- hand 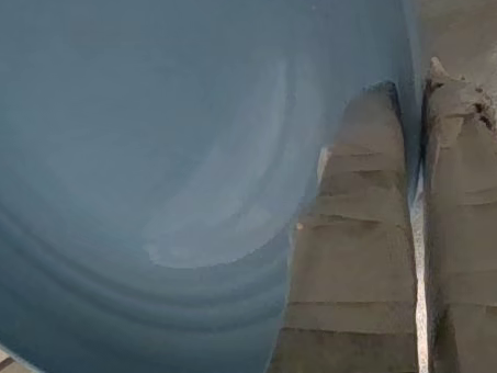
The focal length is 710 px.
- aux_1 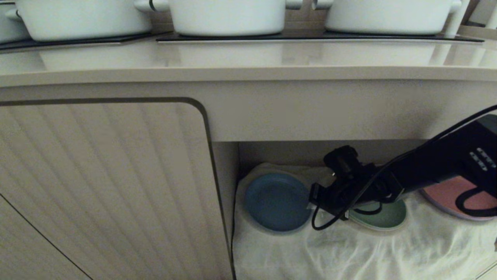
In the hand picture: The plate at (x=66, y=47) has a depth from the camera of 20.3 centimetres.
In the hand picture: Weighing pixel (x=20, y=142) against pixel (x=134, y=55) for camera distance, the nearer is pixel (x=134, y=55).
